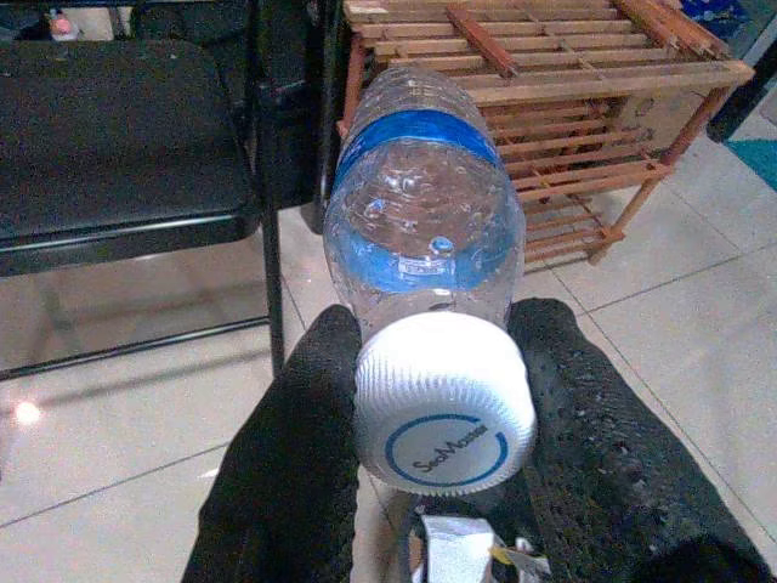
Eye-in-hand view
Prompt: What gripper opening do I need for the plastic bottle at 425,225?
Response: Roughly 3.9 cm.

